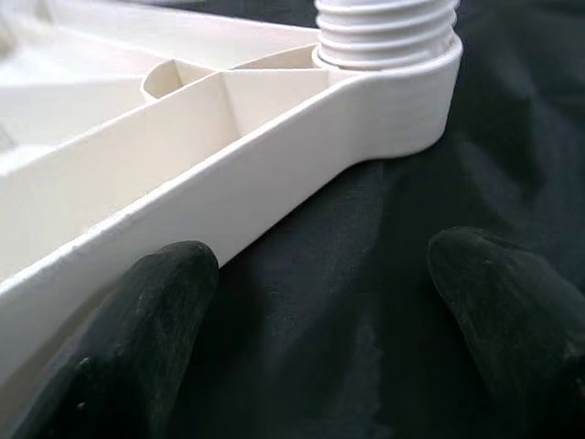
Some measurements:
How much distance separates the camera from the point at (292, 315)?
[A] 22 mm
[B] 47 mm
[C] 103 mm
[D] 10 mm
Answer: C
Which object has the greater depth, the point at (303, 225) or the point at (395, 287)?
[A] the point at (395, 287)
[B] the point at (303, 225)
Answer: B
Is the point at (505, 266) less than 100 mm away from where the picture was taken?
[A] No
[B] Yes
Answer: B
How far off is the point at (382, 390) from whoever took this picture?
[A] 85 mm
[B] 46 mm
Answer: A
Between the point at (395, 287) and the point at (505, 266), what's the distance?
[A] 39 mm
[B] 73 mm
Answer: A
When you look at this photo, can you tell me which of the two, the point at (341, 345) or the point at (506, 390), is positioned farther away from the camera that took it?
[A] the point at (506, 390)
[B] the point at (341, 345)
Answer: B
